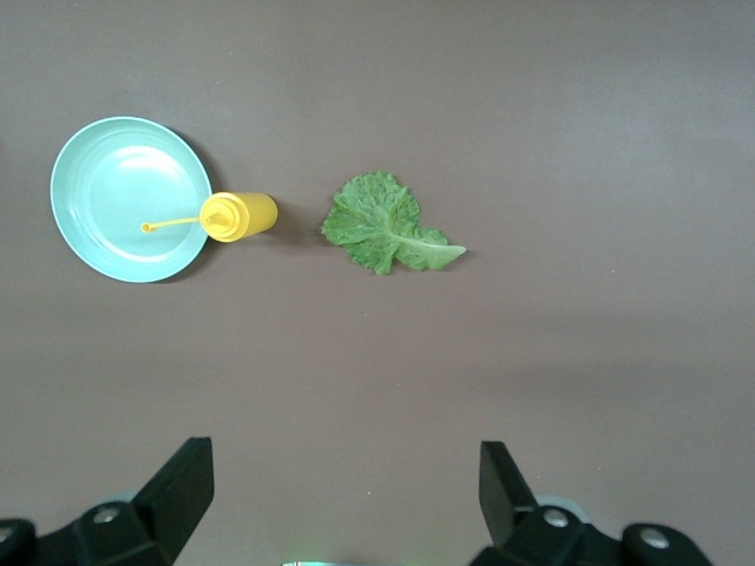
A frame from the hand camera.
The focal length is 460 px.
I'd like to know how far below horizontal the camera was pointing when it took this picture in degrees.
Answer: 79
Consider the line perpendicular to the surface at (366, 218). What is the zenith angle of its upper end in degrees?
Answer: 10
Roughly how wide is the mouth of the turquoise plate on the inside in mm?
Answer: 185
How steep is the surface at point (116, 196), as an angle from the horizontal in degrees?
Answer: 2
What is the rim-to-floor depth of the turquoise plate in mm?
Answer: 18
